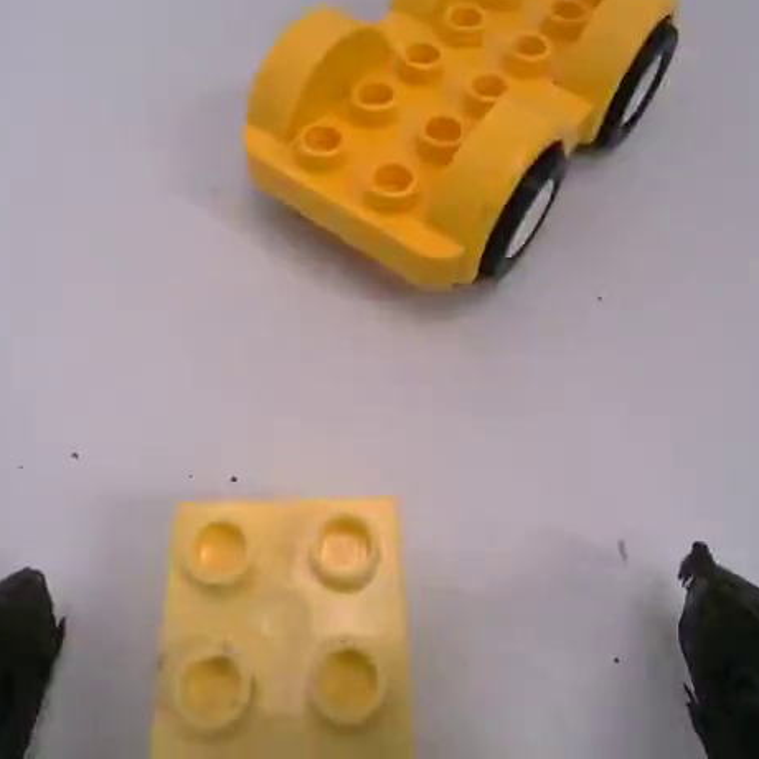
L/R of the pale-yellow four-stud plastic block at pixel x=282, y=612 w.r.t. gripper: left
